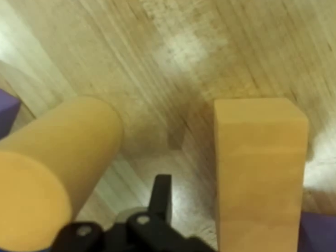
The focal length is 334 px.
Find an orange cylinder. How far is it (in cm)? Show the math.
Location: (40, 178)
Endpoints: (6, 136), (83, 205)
Apparent span = sqrt((83 - 6)^2 + (205 - 136)^2) = 103 px
Actual span: about 3.4 cm
Distance from the camera = focal length * actual span / apparent span = 334 * 3.4 / 103 = 11.0 cm
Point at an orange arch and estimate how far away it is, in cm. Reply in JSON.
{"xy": [261, 183], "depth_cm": 14.6}
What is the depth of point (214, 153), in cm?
18.5
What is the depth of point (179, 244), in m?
0.095
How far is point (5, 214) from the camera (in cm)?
11.0
